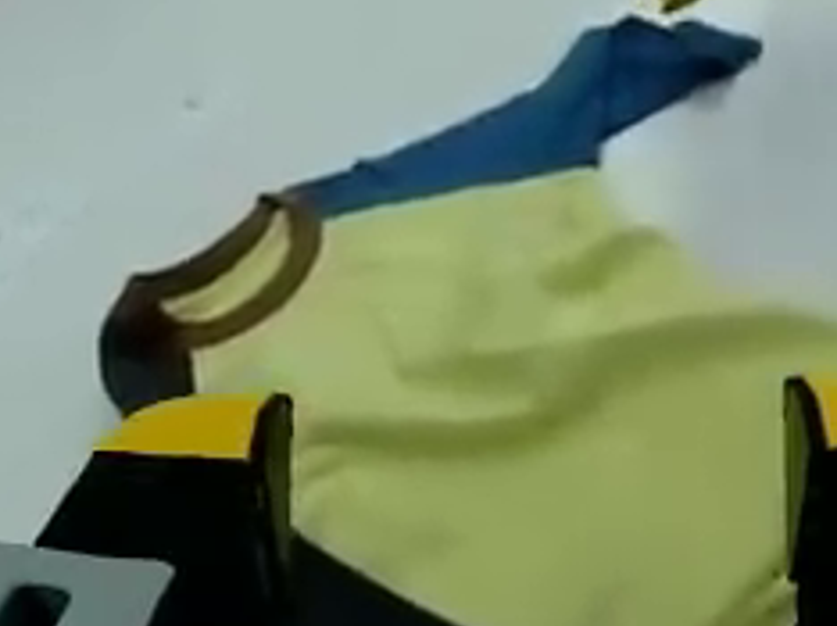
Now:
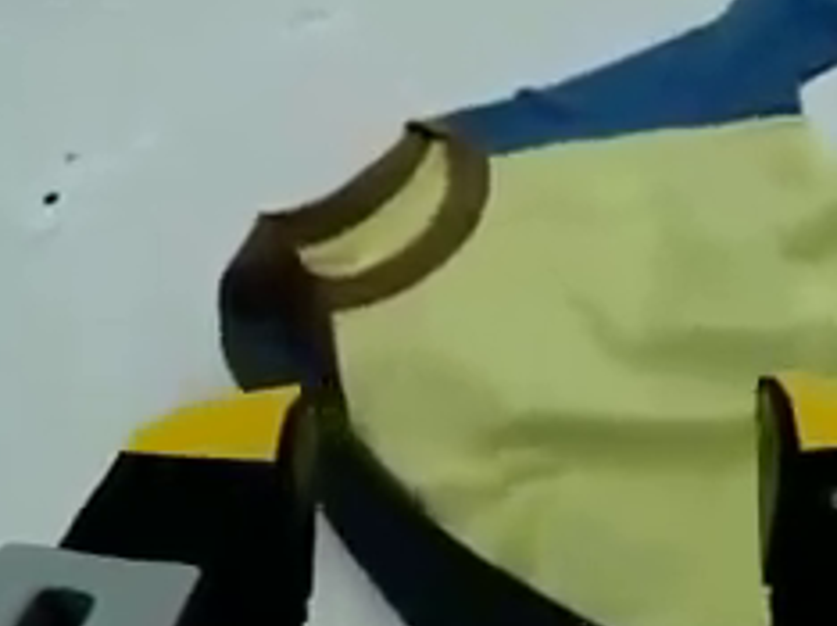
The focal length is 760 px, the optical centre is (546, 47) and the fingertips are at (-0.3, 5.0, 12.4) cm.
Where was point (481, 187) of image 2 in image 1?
[314, 245]
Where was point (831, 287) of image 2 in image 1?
[584, 316]
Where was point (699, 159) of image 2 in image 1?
[497, 212]
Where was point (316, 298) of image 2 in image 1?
[178, 340]
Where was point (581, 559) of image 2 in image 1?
[393, 554]
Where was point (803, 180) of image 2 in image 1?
[576, 226]
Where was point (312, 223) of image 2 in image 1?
[175, 281]
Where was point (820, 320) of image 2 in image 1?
[567, 341]
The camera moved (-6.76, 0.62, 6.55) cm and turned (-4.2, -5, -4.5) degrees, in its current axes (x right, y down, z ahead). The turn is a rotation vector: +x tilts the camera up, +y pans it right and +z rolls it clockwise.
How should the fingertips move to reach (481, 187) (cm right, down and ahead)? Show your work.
Same point in image 1: (314, 245)
Lens distortion: too large to triangulate
Depth: about 33.7 cm
Right of the camera = (x - centre x) * depth / focal length = (481 - 546) * 33.7 / 760 = -2.9 cm
Down from the camera = (y - centre y) * depth / focal length = (187 - 47) * 33.7 / 760 = 6.2 cm
Offset = (right, down, depth) - fingertips = (-2.9, 6.2, 33.7) - (-0.3, 5.0, 12.4) = (-2.6, 1.2, 21.3) cm
Between the fingers? no
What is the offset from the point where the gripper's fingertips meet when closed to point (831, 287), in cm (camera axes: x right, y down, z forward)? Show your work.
Same point in image 1: (584, 316)
Lens distortion: too large to triangulate
Depth: about 25.2 cm
Right of the camera: about 10.3 cm
Down from the camera: about 8.7 cm
Offset = (right, down, depth) - fingertips = (10.3, 8.7, 25.2) - (-0.3, 5.0, 12.4) = (10.6, 3.7, 12.8) cm
Between the fingers? no
